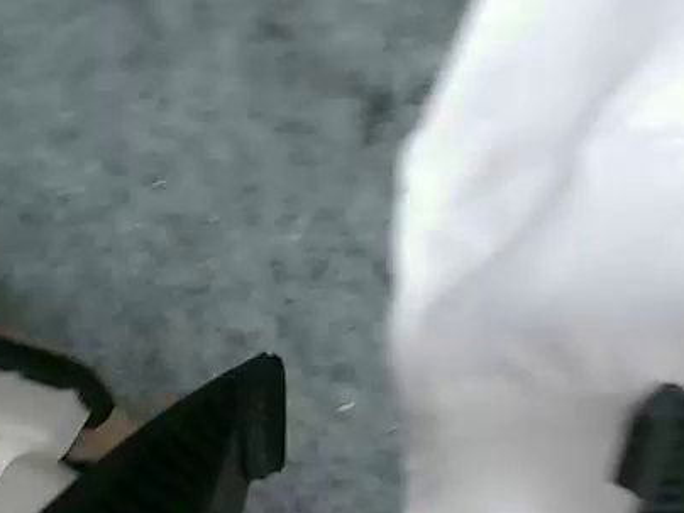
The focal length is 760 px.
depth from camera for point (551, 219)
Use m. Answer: Depth: 0.143 metres.
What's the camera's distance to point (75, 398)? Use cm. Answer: That's 20.5 centimetres.
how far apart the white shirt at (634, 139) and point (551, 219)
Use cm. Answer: About 2.1 centimetres.
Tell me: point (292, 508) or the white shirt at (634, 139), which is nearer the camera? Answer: The white shirt at (634, 139), I think.
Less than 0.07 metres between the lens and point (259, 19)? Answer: no
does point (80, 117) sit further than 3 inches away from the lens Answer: yes
